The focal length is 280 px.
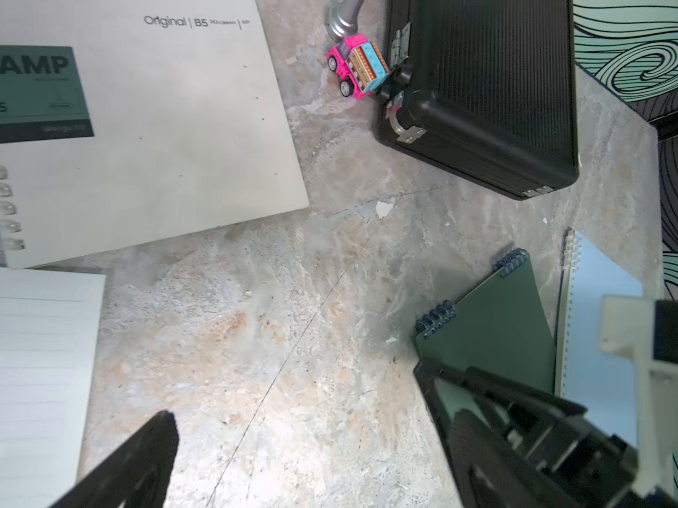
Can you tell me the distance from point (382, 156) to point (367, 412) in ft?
0.709

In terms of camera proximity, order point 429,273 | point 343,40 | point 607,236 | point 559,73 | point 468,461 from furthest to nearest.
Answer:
point 607,236 → point 559,73 → point 429,273 → point 343,40 → point 468,461

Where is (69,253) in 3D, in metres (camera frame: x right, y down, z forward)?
(-0.164, 0.000, 0.158)

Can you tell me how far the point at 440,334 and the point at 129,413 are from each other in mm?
254

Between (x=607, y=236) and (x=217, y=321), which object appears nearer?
(x=217, y=321)

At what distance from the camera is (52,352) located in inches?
5.83

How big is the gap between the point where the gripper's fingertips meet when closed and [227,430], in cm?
13.2

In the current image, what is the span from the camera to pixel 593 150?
0.464 metres

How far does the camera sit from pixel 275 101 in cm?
23.2

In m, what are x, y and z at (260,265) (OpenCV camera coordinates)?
(-0.061, 0.008, 0.213)

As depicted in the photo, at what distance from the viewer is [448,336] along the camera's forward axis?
28.5 centimetres

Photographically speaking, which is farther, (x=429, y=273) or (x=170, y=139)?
(x=429, y=273)

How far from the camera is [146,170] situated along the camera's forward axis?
183mm

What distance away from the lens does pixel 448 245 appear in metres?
0.306

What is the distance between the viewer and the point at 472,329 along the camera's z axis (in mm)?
300

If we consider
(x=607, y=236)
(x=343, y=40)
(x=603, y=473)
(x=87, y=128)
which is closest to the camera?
(x=603, y=473)

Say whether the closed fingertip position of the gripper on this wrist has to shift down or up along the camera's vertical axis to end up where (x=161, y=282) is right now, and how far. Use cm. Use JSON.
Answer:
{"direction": "up", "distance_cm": 3.4}

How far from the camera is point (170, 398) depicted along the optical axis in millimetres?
175

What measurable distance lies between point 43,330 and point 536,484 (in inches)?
8.99

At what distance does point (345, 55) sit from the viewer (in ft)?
0.803

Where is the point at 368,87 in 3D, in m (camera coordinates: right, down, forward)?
(0.023, -0.131, 0.246)

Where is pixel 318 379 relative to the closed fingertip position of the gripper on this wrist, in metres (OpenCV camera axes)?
(-0.008, 0.041, 0.130)

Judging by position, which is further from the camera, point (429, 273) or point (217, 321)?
point (429, 273)

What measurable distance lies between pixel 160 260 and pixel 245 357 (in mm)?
86

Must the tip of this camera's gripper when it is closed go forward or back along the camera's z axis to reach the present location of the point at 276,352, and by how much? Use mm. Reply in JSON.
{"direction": "forward", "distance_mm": 117}

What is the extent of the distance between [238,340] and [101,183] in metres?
0.132

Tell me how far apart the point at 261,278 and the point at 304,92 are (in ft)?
0.505
